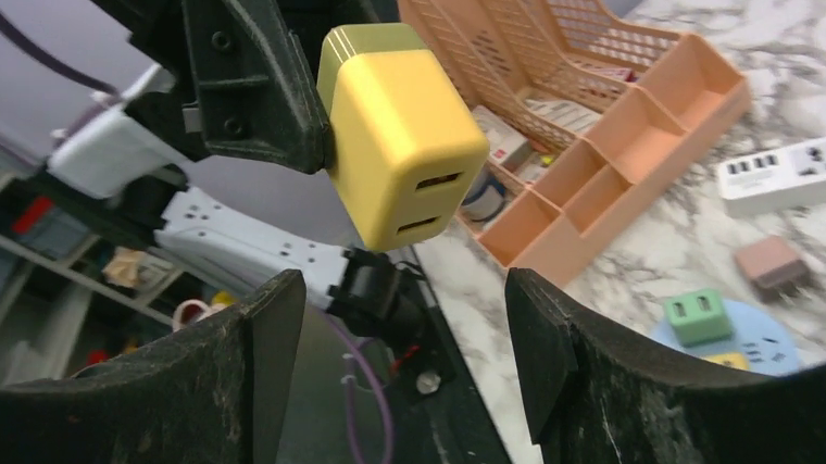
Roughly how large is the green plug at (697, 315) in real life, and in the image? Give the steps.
Real span ≈ 4.1 cm
Opposite edges: (691, 292), (705, 341)
Apparent span = √((705 − 691)² + (341 − 292)²) = 51 px
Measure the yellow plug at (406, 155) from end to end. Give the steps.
Real span ≈ 5.5 cm
Opposite edges: (339, 27), (444, 228)
Apparent span = √((444 − 339)² + (228 − 27)²) = 227 px
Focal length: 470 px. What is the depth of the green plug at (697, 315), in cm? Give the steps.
Distance from the camera = focal length × real span / apparent span = 470 × 4.1 / 51 = 37.8 cm
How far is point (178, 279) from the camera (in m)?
2.425
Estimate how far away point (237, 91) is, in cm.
16.7
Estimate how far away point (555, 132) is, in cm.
56.9
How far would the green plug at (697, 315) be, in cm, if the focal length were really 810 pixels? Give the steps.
Distance from the camera = focal length × real span / apparent span = 810 × 4.1 / 51 = 65.1 cm
